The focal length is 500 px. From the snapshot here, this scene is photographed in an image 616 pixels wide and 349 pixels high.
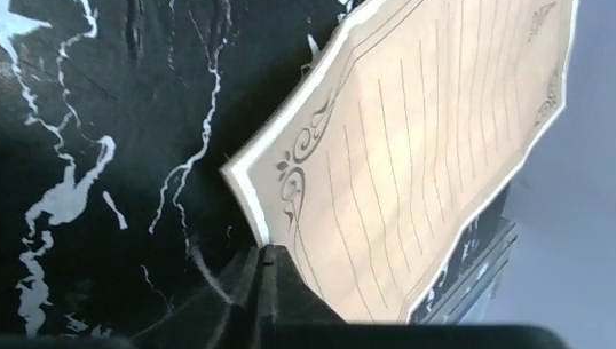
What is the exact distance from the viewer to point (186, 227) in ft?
0.416

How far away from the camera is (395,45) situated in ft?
0.557

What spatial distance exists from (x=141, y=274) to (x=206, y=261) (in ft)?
0.072

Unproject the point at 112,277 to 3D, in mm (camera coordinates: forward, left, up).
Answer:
(113, 46, -24)

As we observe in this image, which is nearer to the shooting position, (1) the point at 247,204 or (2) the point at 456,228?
(1) the point at 247,204

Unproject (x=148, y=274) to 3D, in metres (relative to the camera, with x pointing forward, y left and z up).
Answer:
(0.122, 0.040, -0.025)

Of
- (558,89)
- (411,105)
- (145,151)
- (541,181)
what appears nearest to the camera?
(145,151)

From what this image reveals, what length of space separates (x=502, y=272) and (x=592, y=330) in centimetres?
8.9

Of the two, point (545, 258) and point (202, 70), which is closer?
point (202, 70)

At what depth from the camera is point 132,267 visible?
0.117 meters

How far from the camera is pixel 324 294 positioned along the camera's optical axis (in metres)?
0.190

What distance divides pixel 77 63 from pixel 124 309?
0.202ft

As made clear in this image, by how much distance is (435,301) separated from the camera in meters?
0.350

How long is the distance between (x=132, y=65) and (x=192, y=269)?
0.197 ft

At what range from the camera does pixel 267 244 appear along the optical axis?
143 mm

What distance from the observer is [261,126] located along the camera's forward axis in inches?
5.36

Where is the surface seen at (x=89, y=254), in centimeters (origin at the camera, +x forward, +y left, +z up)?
(10.5, 4.8, -1.8)

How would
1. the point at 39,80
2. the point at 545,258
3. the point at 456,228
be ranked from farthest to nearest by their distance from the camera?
the point at 545,258 > the point at 456,228 > the point at 39,80

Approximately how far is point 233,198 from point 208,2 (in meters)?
0.053

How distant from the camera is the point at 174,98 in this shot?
0.359 ft

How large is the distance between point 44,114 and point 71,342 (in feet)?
0.220

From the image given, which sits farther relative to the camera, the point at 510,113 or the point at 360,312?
the point at 510,113

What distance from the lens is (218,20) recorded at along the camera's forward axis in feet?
0.366
